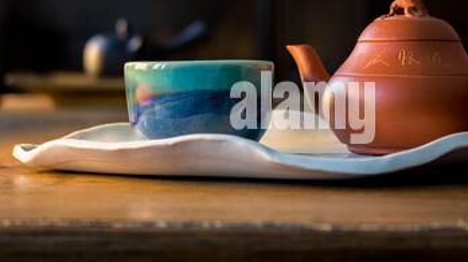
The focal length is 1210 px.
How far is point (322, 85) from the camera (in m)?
0.642
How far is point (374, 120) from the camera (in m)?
0.602
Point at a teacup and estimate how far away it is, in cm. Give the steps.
Position in the image: (190, 96)
Edges: (127, 100), (260, 90)
Apparent size = sqrt((260 - 127)^2 + (100 - 90)^2) = 133 px
Physical size: about 6.7 cm
Depth = focal length * physical size / apparent size = 1210 * 6.7 / 133 = 61.0 cm
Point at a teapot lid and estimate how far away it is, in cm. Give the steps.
Position in the image: (409, 24)
Edges: (366, 27), (451, 26)
Apparent size = sqrt((451 - 366)^2 + (27 - 26)^2) = 85 px
Physical size: about 4.3 cm
Depth = focal length * physical size / apparent size = 1210 * 4.3 / 85 = 61.2 cm
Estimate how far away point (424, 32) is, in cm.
61.4
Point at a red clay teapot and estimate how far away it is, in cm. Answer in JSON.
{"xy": [417, 82], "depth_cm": 60.0}
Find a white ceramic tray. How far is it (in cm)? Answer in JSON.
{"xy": [256, 156], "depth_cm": 54.6}
